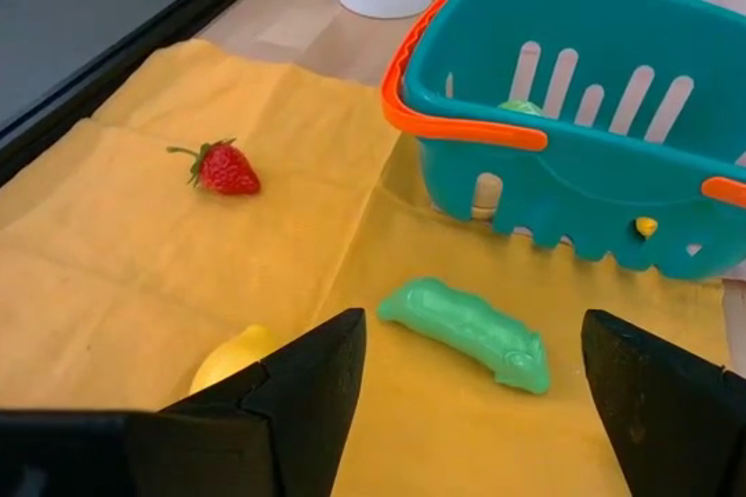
Input: Robot, how far are your fingertips from the green pod at [464, 332] in cm? Answer in a sentence.
Output: Measured at the fingertips, my distance to the green pod at [464, 332] is 10.4 cm.
Input: Compute the distance along the gripper's forward axis from the finger tips to the yellow cloth at [109, 262]. Use cm. Answer in a sentence.
Output: The axial distance from the jaws to the yellow cloth at [109, 262] is 12.8 cm.
Input: What lateral correction lines the TCP up with the yellow cloth at [109, 262] in cm? Answer in a sentence.
Output: The TCP must translate sideways to align with the yellow cloth at [109, 262], by 18.5 cm to the left.
